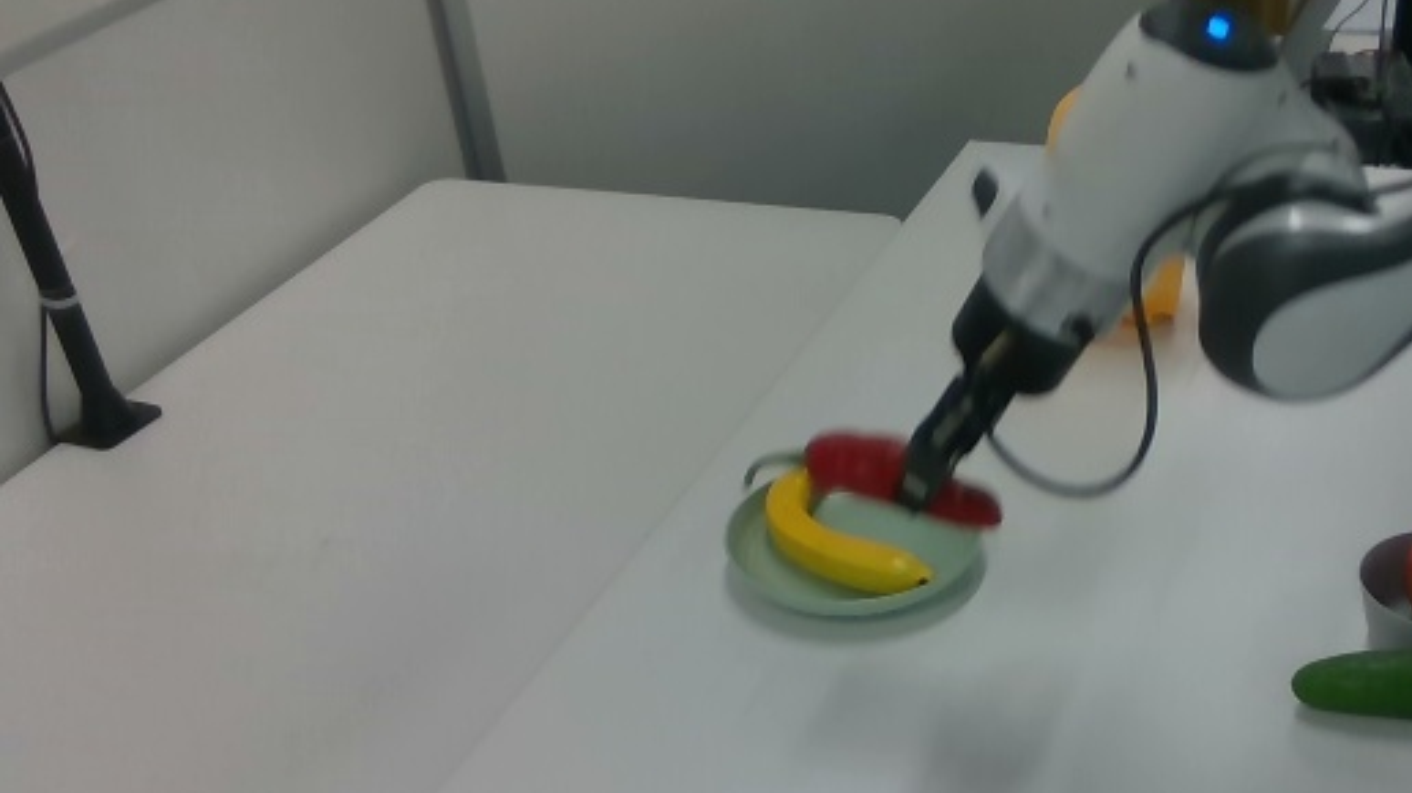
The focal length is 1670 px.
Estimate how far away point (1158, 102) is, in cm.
82.2
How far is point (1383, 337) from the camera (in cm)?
82.1
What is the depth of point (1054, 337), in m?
0.945
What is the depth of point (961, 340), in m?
0.964
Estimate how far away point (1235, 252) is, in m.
0.835
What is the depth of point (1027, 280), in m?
0.907
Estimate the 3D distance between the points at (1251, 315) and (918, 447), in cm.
23.2
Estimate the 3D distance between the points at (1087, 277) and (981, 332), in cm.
8.1
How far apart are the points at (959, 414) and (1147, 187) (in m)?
0.185
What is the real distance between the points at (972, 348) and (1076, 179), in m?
0.128
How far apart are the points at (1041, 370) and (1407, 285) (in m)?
0.220
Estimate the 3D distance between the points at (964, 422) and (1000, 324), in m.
0.068
